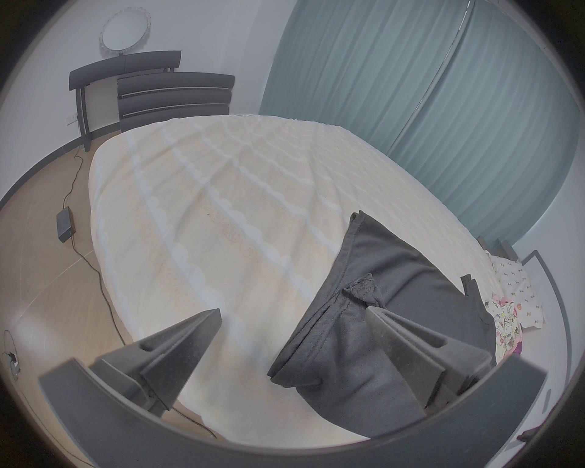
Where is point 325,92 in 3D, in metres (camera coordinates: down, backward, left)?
(-1.463, -1.267, -0.350)

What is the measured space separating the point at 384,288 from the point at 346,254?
6.7 centimetres

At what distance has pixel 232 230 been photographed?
0.17 meters

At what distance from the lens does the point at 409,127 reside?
1.00 m

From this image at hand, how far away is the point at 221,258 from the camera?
0.15m

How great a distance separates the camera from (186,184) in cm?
19.0

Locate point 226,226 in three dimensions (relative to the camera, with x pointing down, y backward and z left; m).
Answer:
(-0.009, -0.171, 0.074)

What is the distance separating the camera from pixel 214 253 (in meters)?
0.15

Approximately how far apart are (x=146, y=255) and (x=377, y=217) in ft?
1.25

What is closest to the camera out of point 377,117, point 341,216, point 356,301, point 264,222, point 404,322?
point 404,322

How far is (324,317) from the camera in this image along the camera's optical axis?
13.9 centimetres

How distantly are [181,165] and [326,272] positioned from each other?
0.27 metres

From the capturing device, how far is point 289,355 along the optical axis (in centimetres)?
11.1

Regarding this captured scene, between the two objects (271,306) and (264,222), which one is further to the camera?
(264,222)

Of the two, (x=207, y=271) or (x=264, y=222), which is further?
(x=264, y=222)

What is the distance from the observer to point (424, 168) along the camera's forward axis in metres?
1.09

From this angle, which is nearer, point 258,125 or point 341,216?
point 341,216

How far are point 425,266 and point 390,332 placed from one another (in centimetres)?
28.5

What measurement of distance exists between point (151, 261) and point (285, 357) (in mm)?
148

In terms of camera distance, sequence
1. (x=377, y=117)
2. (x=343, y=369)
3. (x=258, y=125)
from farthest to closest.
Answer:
(x=377, y=117) → (x=258, y=125) → (x=343, y=369)

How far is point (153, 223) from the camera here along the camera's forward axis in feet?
0.46

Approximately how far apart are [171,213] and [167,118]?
1.71 m

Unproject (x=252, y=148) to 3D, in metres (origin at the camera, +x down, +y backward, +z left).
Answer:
(-0.193, -0.323, 0.089)
